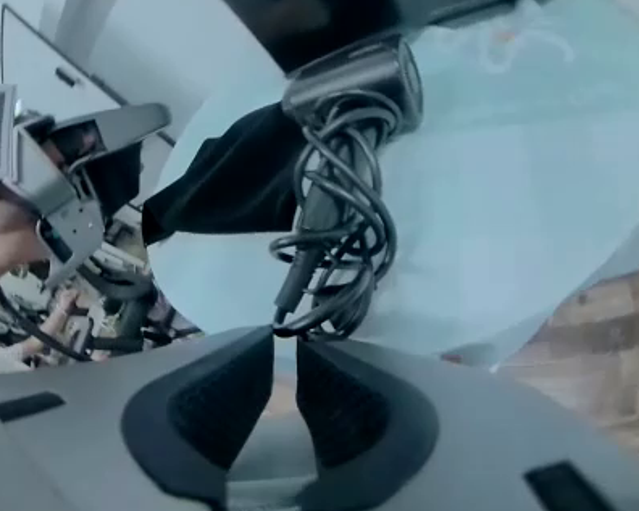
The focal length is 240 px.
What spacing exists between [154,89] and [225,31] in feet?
1.925

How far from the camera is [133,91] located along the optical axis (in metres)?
0.906

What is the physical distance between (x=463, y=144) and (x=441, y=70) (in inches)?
4.20

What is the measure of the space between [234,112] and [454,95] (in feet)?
1.437

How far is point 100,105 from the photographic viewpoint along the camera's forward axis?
2.208 ft

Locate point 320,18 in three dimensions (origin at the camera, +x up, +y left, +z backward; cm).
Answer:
(27.6, -1.1, -20.4)

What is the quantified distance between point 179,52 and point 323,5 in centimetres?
100.8

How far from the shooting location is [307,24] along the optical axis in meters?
0.214

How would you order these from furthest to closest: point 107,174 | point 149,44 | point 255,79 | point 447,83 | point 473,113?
point 149,44
point 255,79
point 447,83
point 473,113
point 107,174

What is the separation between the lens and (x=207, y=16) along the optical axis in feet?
1.901

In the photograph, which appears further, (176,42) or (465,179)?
(176,42)

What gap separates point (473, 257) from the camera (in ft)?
0.443

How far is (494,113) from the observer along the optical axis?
0.155 meters

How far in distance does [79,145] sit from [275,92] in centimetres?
35.9

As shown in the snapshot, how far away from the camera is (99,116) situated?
4.46 inches

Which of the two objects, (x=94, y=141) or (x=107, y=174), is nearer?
(x=94, y=141)

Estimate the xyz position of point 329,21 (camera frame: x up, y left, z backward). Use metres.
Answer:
(0.272, -0.022, -0.207)

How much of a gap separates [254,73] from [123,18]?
844 mm

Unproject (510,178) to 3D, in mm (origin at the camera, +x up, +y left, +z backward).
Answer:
(45, -127, -136)

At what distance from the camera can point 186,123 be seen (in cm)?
112.9

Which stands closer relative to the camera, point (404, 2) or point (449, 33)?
point (404, 2)

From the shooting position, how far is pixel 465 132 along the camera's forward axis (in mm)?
162

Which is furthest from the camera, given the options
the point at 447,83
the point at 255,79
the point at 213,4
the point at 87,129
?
the point at 213,4
